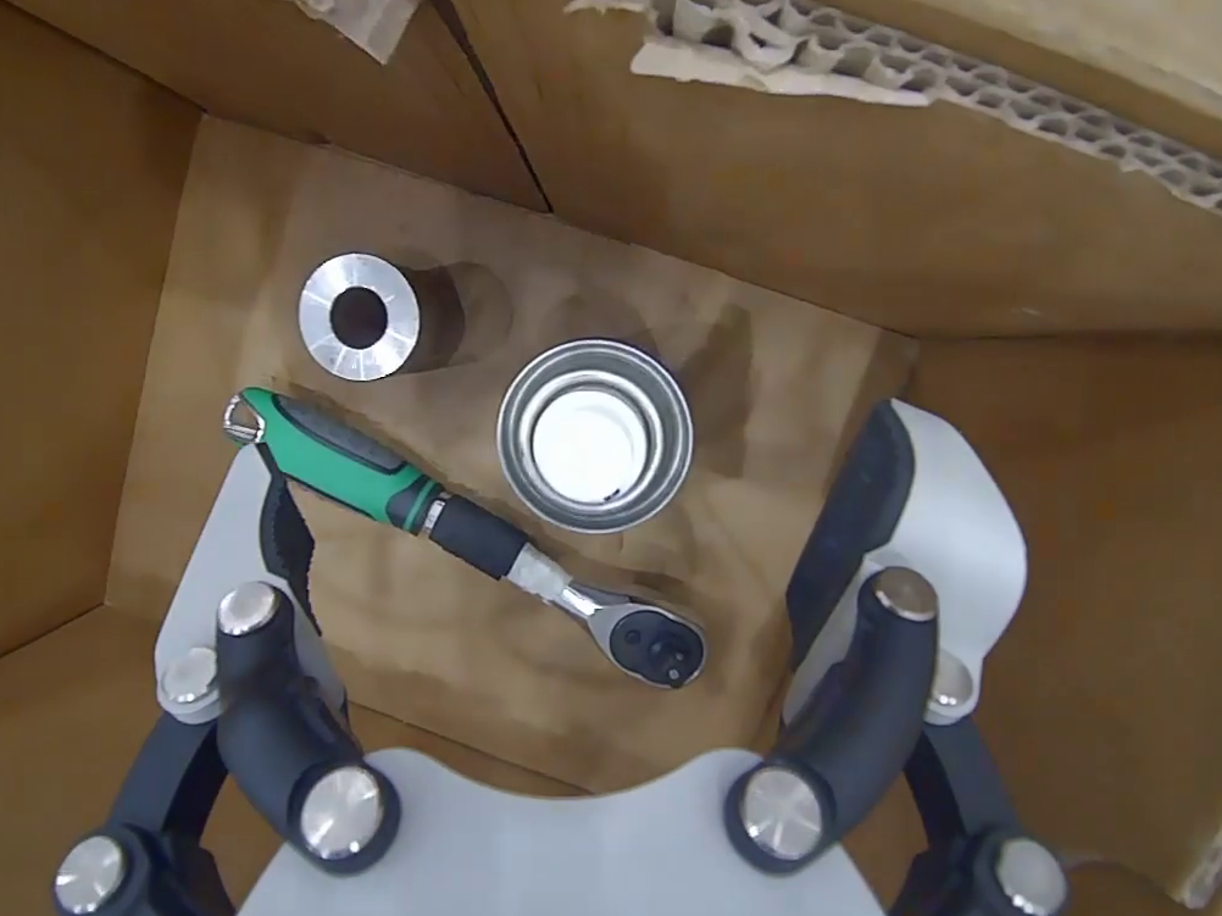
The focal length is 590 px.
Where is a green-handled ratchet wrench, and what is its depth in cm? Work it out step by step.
Location: (312, 444)
Edge pixels: (231, 399), (700, 669)
Size in the image = sqrt((700 - 231)^2 + (669 - 399)^2) = 541 px
Real size ≈ 20.3 cm
Depth = focal length * real size / size in the image = 590 * 20.3 / 541 = 22.1 cm
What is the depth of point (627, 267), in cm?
22.4
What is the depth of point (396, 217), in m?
0.228
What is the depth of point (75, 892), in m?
0.061
